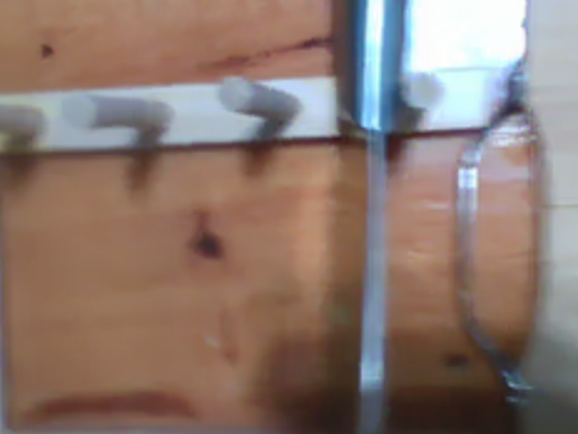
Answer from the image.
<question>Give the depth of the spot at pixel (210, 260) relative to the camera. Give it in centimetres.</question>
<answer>approximately 39.3 cm</answer>
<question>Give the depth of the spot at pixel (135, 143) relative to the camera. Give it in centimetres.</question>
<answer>approximately 38.1 cm</answer>
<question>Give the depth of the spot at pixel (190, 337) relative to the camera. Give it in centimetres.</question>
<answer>approximately 39.5 cm</answer>
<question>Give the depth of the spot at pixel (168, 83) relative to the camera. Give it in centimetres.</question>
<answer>approximately 39.1 cm</answer>
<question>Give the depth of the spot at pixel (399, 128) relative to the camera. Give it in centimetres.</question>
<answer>approximately 37.0 cm</answer>
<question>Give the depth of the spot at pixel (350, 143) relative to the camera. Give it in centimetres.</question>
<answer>approximately 38.4 cm</answer>
